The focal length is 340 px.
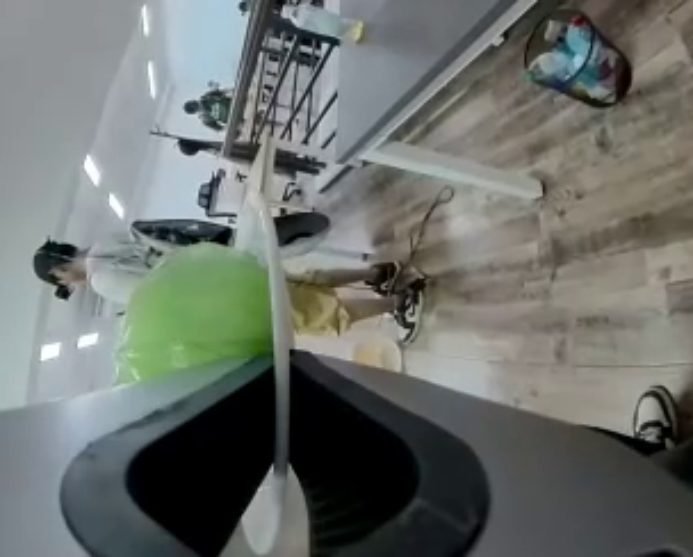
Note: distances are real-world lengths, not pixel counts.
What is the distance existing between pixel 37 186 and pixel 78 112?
859 mm

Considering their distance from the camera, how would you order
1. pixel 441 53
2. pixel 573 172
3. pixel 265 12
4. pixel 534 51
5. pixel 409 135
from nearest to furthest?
pixel 441 53, pixel 534 51, pixel 573 172, pixel 265 12, pixel 409 135

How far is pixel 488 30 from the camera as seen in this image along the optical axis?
407 millimetres

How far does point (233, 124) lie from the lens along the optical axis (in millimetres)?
2273

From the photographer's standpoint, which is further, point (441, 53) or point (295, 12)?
point (295, 12)

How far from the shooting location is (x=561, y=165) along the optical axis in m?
1.06

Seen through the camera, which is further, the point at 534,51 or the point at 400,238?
the point at 400,238

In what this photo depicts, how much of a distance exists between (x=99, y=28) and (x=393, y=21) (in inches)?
150.75

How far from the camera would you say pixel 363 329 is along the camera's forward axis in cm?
215.2

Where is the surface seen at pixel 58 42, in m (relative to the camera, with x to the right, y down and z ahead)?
(-2.869, -2.249, 2.141)

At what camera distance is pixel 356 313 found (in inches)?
69.32

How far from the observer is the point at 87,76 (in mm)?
2467

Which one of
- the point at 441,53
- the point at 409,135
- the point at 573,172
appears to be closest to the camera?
the point at 441,53

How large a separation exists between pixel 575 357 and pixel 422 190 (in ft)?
3.67

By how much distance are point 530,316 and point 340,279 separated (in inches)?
37.82

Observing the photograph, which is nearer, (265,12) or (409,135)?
(265,12)

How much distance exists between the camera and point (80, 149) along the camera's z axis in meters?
2.60

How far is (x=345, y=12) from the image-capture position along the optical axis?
93.8cm

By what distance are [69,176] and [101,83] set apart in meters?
1.07

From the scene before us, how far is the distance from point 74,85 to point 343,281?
3311mm

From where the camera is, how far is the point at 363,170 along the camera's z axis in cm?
250.2

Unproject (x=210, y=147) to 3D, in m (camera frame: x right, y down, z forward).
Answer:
(-1.314, -1.253, 2.990)

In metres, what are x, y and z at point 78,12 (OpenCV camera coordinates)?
(-2.773, -2.679, 2.196)
